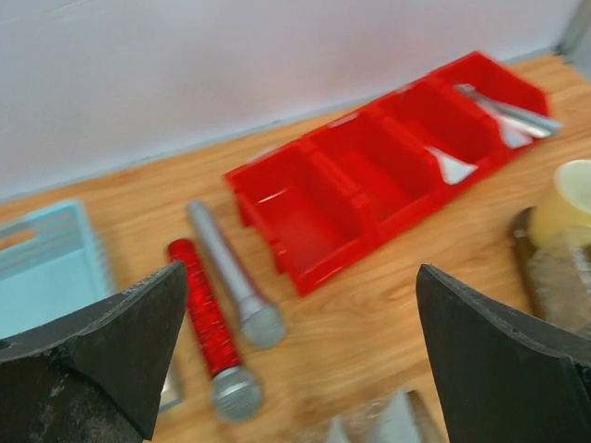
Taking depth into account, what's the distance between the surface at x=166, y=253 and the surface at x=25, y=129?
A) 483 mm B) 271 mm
B)

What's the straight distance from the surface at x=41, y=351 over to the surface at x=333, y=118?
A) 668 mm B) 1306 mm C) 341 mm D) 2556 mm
A)

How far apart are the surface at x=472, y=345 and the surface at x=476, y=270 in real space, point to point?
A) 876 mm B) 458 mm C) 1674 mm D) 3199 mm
B)

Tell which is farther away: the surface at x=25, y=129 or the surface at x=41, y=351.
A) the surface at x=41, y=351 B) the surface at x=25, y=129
B)

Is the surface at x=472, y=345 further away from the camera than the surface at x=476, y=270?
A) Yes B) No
B)

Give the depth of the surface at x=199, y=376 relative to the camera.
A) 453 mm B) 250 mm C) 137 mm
A)

